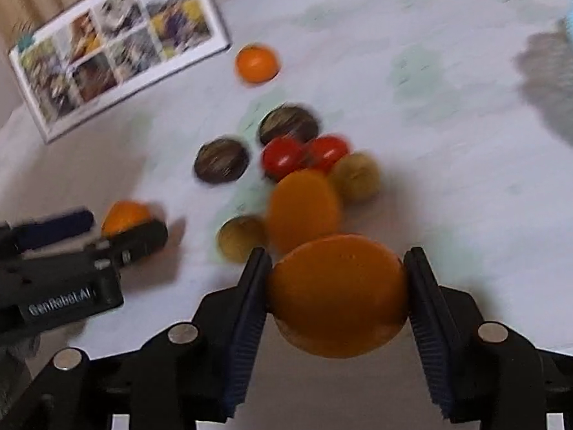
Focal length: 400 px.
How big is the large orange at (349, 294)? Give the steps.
Real size ≈ 3.9 cm
Endpoints: (274, 315), (405, 279)
Size in the image = sqrt((405 - 274)^2 + (315 - 279)^2) = 136 px
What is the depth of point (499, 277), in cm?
15.9
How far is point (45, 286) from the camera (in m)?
0.118
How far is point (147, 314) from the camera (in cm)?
19.7
